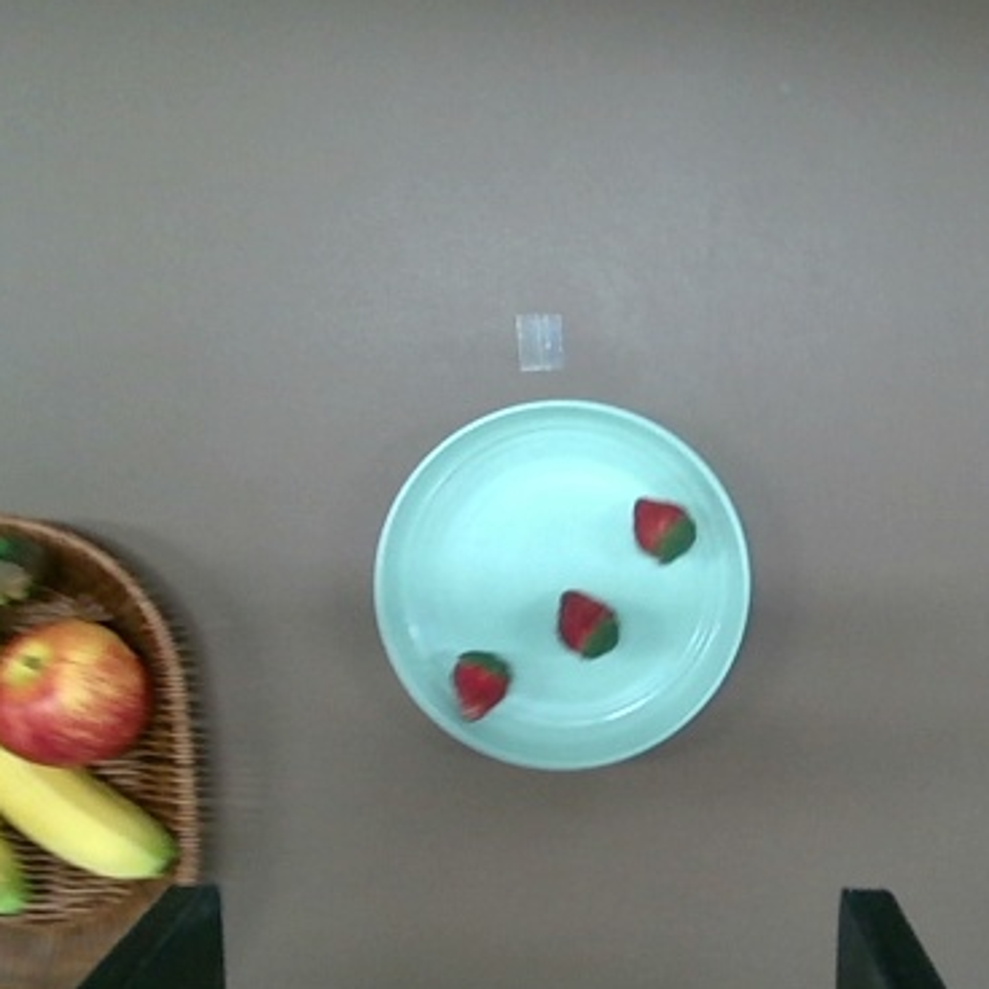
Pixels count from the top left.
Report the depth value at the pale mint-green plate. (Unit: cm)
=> 56.7 cm
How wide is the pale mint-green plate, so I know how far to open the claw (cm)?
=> 19.7 cm
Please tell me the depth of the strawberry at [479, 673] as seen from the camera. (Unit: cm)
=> 54.9 cm
